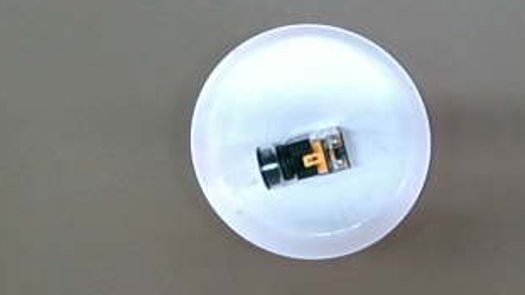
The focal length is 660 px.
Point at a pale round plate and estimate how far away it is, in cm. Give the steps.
Location: (297, 80)
Edges: (191, 142), (429, 142)
Span in the image = 429 - 191 = 238 px
Physical span ~ 18.4 cm
Distance = focal length * physical span / span in the image = 660 * 18.4 / 238 = 51.0 cm
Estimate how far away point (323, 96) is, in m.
0.510
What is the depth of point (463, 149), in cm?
51.6
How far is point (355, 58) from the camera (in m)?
0.500
